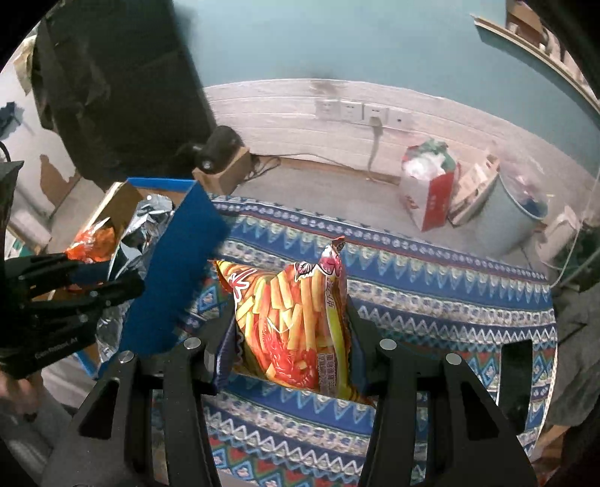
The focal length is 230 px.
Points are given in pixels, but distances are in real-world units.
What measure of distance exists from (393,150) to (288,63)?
0.496 meters

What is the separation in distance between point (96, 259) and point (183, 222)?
0.639ft

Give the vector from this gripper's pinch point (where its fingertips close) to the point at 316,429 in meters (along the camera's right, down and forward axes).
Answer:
(0.030, 0.193, 0.084)

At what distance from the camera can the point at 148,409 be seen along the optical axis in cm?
5.2

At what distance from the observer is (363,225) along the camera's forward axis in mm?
338

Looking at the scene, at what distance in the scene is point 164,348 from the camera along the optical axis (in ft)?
0.922

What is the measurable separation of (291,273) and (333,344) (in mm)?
35

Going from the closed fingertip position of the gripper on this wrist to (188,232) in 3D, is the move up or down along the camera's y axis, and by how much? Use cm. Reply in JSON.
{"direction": "up", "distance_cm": 5.1}

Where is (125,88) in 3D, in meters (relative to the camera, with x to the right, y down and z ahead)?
(-0.546, -0.512, 0.487)

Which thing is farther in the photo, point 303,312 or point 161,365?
point 303,312

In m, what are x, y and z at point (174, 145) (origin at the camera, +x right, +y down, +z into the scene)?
(-0.476, -0.398, 0.805)

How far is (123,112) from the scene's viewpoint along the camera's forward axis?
53.1 cm

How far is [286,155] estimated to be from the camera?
1.004m

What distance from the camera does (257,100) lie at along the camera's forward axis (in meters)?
0.793

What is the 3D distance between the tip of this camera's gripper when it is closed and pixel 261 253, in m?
0.222

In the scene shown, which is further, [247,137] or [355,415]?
[247,137]

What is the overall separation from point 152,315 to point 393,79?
0.839 meters

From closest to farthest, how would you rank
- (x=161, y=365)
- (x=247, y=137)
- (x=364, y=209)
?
(x=161, y=365), (x=364, y=209), (x=247, y=137)

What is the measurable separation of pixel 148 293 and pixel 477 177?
0.924m

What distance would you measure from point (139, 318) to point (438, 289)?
40.5 centimetres

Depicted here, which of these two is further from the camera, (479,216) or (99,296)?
(479,216)

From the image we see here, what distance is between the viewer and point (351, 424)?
0.212 meters

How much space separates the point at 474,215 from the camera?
2.217ft

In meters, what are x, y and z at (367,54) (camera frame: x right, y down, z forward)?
(0.234, -0.573, 0.502)

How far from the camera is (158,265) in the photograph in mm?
256

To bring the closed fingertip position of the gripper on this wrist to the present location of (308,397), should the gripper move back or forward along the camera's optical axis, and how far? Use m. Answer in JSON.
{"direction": "forward", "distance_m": 0.113}

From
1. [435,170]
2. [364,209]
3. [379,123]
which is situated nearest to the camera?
[435,170]
